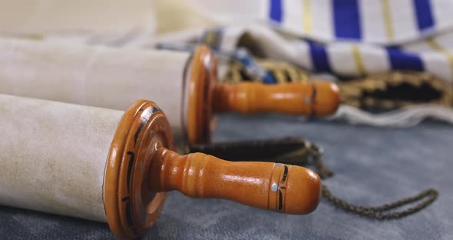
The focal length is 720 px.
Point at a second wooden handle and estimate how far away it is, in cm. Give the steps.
Pixel: (277, 98)
Edges: (214, 98), (338, 98)
Span in the image = 338 − 214 = 124 px
Actual span ≈ 10.4 cm
Distance = focal length × actual span ÷ span in the image = 720 × 10.4 ÷ 124 = 60.4 cm
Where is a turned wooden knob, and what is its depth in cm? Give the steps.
Pixel: (237, 181)
Edges: (150, 168), (319, 194)
Span in the image = √((319 − 150)² + (194 − 168)²) = 171 px
Actual span ≈ 10.6 cm
Distance = focal length × actual span ÷ span in the image = 720 × 10.6 ÷ 171 = 44.6 cm
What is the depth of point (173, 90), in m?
0.570
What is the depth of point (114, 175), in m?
0.429
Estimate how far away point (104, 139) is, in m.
0.446
